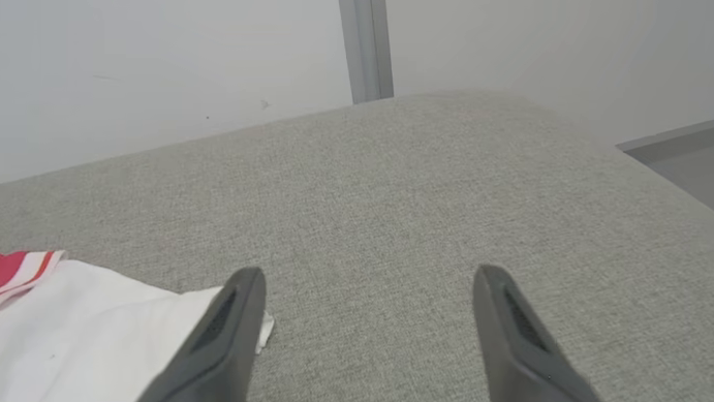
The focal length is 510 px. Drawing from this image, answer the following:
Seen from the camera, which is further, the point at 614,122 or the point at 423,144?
the point at 614,122

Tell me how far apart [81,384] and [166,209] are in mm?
143

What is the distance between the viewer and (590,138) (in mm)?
338

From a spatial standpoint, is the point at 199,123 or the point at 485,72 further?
the point at 485,72

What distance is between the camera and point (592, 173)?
11.69 inches

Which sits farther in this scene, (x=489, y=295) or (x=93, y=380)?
(x=93, y=380)

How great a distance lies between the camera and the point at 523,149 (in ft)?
1.07

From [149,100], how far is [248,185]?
271 millimetres

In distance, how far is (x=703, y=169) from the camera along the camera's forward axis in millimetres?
897

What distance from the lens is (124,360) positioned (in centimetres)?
17.5

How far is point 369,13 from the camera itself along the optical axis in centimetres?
59.6

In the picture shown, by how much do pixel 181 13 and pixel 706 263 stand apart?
47.1 cm

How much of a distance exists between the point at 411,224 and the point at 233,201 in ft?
0.35

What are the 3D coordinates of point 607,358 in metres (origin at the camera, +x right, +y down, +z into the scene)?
(0.093, 0.059, 0.190)

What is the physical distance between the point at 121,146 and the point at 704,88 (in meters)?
0.87

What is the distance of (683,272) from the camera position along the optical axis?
8.79 inches

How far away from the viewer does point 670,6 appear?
723mm

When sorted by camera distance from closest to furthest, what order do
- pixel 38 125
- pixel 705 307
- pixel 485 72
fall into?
pixel 705 307, pixel 38 125, pixel 485 72

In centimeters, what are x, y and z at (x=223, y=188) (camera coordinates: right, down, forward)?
(-8.1, -0.7, 31.0)

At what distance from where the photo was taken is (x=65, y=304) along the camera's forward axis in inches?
8.12

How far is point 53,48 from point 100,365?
0.41m

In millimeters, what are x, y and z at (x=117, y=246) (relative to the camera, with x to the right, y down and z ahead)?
(-128, 24, 271)

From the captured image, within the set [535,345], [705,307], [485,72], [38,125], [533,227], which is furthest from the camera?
[485,72]
